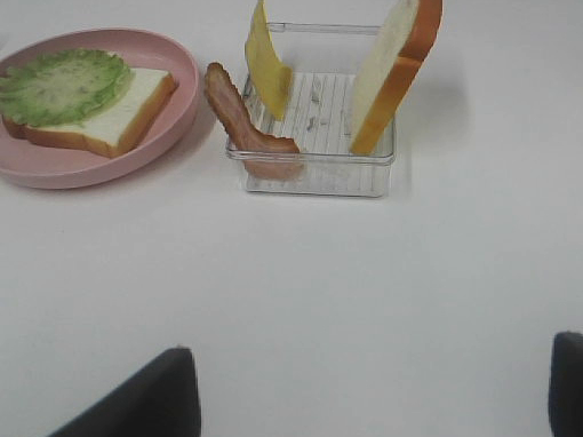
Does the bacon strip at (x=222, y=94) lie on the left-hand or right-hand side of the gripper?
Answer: From what I can see, left.
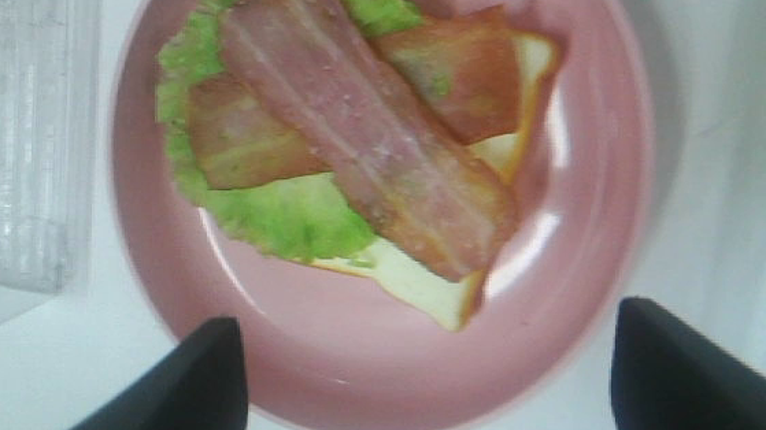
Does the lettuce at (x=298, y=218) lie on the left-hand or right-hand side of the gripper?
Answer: From what I can see, left.
